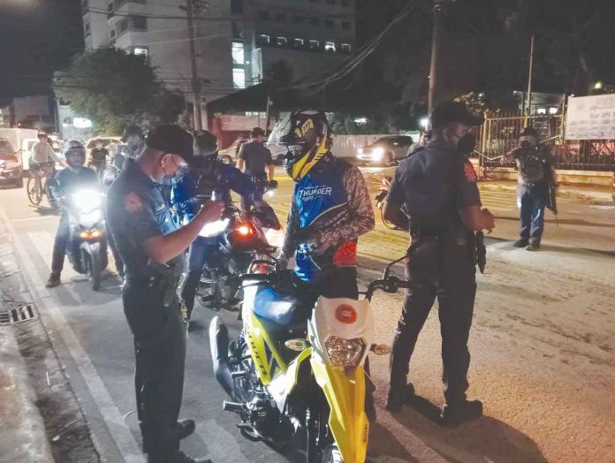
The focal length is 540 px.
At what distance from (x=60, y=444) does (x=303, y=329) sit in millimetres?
1955

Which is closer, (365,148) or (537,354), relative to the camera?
(537,354)

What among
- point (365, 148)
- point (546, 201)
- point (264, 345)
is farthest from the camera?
point (365, 148)

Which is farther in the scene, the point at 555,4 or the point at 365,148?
the point at 365,148

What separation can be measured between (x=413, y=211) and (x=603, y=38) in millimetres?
24928

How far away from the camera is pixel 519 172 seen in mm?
8250

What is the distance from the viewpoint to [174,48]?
182 ft

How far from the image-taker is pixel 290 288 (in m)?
3.25

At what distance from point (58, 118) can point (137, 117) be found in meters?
23.1

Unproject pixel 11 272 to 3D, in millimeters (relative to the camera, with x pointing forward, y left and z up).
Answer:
(8117, 4436, -615)

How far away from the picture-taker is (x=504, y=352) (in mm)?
4676

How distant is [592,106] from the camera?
1484 centimetres

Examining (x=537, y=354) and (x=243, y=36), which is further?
(x=243, y=36)

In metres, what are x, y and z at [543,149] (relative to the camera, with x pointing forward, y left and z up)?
(8.04, -3.50, 1.21)

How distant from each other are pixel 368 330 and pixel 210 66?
6049 centimetres

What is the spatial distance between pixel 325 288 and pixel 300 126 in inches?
41.0

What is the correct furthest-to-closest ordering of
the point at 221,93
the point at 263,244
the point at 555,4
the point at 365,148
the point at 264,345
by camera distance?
the point at 221,93 → the point at 365,148 → the point at 555,4 → the point at 263,244 → the point at 264,345

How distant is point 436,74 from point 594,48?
47.3ft

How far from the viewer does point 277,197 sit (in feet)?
49.5

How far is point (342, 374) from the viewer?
7.87ft

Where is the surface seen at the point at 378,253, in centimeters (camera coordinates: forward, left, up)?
(829, -109, -33)

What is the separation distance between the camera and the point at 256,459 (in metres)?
3.26

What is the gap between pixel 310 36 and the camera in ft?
216
